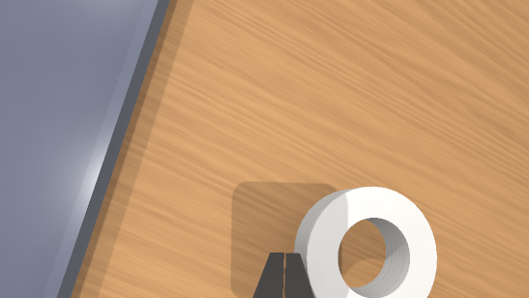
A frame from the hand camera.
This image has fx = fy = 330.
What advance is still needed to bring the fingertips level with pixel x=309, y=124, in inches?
1 in
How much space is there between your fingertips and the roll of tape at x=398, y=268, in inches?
2 in
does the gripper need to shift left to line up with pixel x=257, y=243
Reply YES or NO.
YES
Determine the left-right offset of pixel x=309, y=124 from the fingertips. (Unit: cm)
right by 1 cm
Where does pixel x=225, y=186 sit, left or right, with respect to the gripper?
left
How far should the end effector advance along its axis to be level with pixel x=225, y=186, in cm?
1 cm
